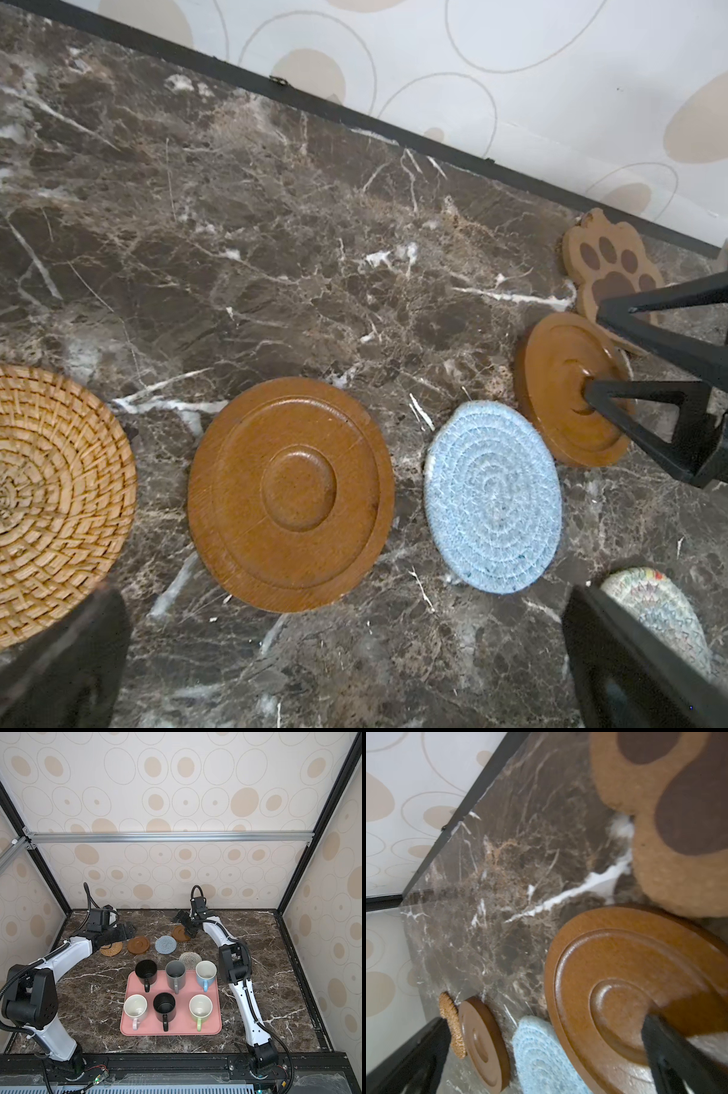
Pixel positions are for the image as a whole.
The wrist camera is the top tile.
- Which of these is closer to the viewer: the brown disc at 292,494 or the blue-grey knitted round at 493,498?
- The brown disc
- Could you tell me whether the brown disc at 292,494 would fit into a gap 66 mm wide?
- Nope
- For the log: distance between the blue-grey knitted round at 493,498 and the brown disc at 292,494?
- 129 mm
